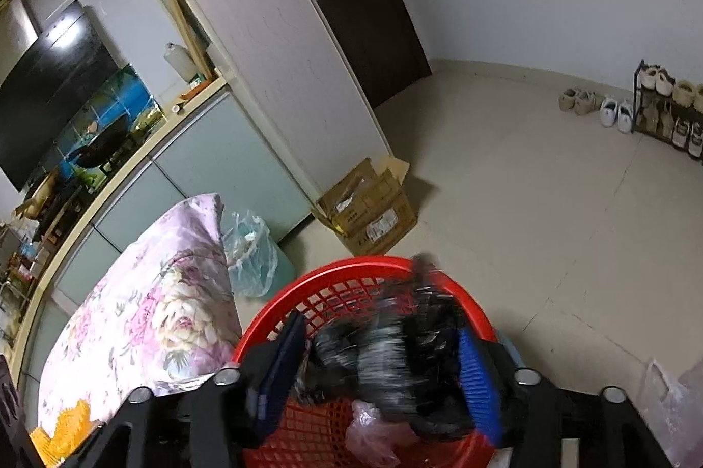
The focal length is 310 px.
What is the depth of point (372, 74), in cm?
189.4
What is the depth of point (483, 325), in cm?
17.1
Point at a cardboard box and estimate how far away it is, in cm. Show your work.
Pixel: (367, 208)
Endpoints: (339, 239), (406, 174)
Size in the image = √((406 − 339)² + (239 − 174)²) = 93 px
Actual size ≈ 31.2 cm
Distance from the camera = focal length × actual size / size in the image = 310 × 31.2 / 93 = 104.0 cm
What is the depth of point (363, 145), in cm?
108.6
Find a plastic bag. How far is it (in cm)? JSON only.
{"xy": [373, 440], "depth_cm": 24.5}
